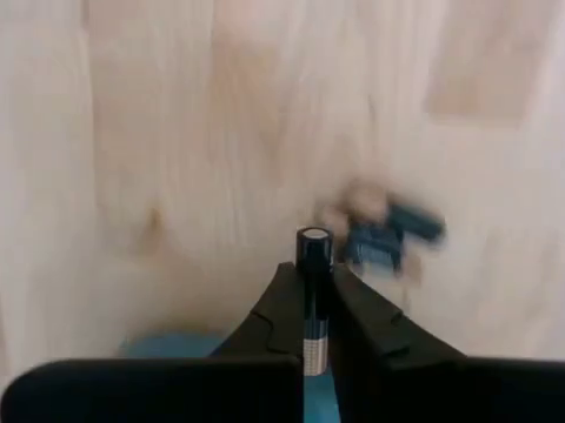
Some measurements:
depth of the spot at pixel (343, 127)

16.8 centimetres.

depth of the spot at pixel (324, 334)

9.2 centimetres.

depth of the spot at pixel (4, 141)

16.0 centimetres.

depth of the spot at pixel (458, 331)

21.1 centimetres.

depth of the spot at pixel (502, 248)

19.5 centimetres.

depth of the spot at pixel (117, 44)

15.1 centimetres.

